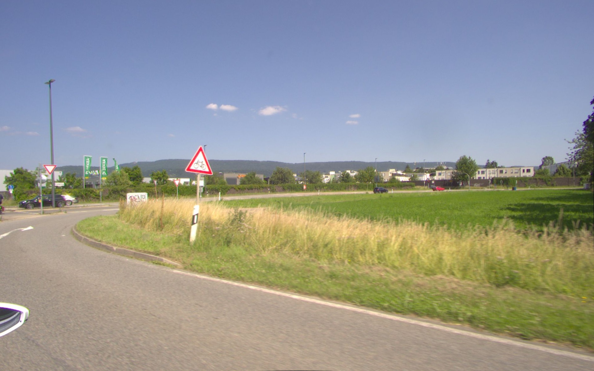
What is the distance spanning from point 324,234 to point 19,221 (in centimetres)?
1817

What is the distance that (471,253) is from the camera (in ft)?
22.3

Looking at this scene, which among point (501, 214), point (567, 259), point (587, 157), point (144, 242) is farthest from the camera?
point (587, 157)

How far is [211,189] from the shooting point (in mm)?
63846

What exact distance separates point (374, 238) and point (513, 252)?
292 centimetres

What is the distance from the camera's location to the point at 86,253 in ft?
26.0

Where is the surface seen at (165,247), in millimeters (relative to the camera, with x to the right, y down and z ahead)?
(-3146, 1301, 7258)

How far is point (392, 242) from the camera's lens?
23.1 ft

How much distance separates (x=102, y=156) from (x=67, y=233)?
69.8 metres

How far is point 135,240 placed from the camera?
340 inches

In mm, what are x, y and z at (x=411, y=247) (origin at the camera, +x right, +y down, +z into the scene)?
(2493, 1196, 6671)

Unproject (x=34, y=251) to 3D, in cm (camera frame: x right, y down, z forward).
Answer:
(-703, 156, 811)

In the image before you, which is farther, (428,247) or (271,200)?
(271,200)

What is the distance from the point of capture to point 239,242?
26.8ft

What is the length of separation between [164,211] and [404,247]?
924cm

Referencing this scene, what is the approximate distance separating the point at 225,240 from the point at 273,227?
1.30 m

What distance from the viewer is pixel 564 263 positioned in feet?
18.8

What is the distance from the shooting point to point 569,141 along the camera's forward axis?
133ft

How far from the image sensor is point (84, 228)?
38.8 ft

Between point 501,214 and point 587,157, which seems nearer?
point 501,214

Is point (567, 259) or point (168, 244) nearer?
point (567, 259)

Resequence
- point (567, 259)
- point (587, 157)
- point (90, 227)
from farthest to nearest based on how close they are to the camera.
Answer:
point (587, 157) > point (90, 227) > point (567, 259)

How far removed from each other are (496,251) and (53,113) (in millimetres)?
38801
